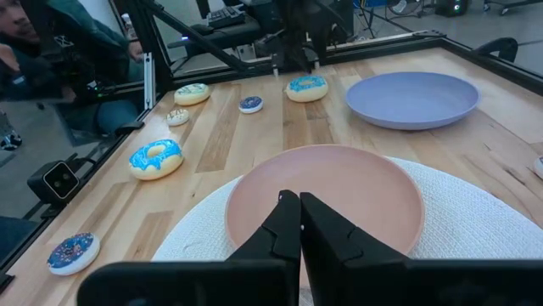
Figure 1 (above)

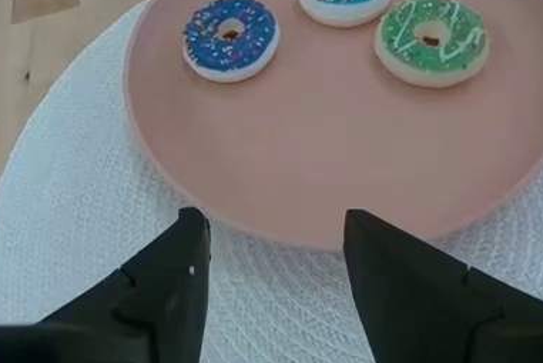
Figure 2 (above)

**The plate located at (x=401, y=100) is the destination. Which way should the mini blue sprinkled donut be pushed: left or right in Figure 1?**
right

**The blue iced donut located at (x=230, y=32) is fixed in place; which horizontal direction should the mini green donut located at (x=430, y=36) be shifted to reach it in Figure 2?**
left

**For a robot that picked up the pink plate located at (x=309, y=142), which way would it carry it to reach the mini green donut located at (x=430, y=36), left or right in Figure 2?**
right

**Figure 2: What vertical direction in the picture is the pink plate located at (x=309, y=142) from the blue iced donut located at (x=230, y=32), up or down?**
down

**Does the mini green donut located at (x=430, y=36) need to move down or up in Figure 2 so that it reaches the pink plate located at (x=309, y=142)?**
down

